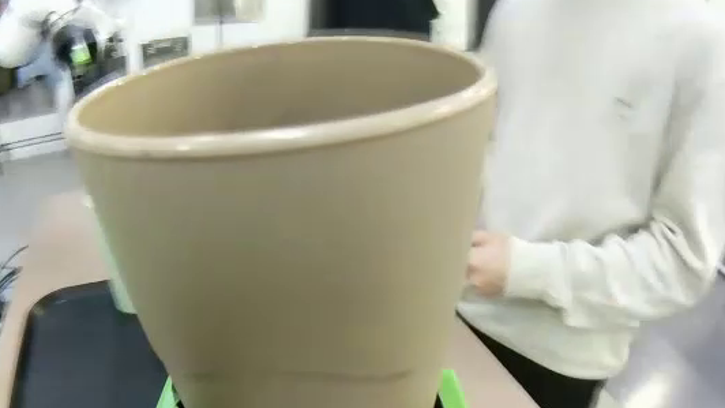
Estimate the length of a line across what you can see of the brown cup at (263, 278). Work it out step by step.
Real size ≈ 6.4 cm
Endpoints: (111, 250), (453, 313)
Size in the image = √((453 − 111)² + (313 − 250)²) = 348 px
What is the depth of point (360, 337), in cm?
8.1
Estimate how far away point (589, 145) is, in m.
0.526
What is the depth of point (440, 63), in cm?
9.8
